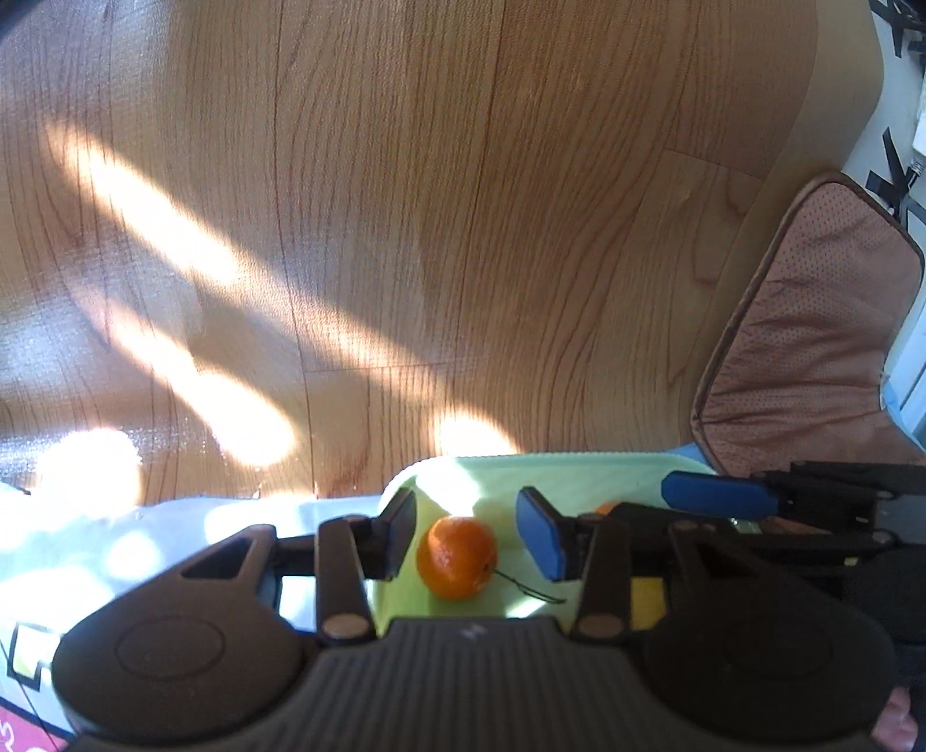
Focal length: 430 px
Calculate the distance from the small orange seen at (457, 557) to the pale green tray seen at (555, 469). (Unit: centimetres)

6.5 cm

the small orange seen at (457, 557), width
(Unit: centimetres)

3.5 cm

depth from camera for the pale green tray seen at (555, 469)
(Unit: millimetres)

203 mm

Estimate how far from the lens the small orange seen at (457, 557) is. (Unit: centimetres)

17.1 cm

